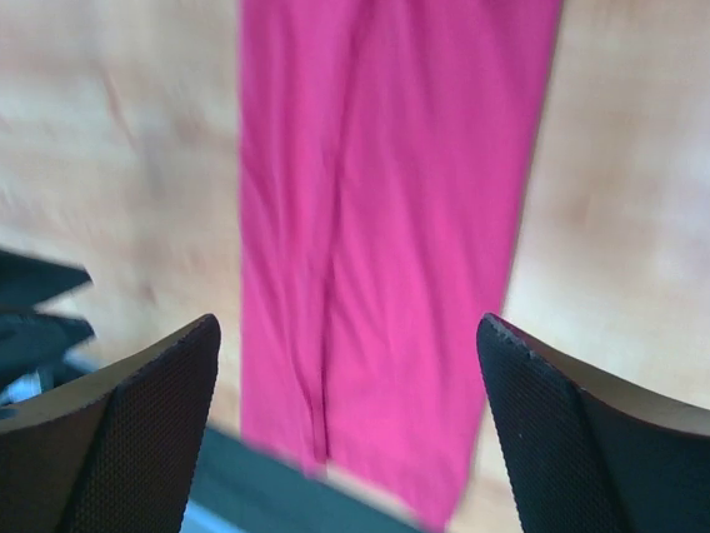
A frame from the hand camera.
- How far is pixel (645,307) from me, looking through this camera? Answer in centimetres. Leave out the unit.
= 25.7
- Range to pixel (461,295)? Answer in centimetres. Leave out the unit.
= 30.0
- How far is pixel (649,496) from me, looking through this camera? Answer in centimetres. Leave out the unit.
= 6.4
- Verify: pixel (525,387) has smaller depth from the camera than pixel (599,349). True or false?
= True
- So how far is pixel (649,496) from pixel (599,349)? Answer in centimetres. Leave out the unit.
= 23.5
